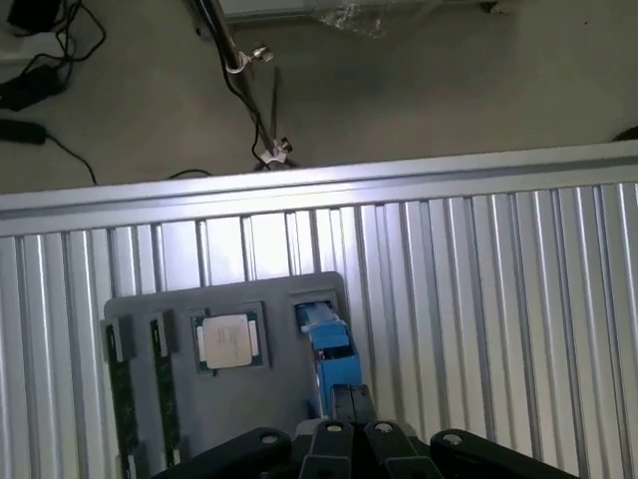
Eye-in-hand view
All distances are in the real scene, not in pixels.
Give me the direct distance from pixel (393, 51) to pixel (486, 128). around 0.387 m
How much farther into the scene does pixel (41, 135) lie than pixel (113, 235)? around 0.827 m
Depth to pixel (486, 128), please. around 1.241 m
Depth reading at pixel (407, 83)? around 1.243 m
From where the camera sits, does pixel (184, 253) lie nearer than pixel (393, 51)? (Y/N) Y
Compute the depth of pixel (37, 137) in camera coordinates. around 1.170 m
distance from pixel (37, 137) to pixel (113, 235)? around 1.107 m
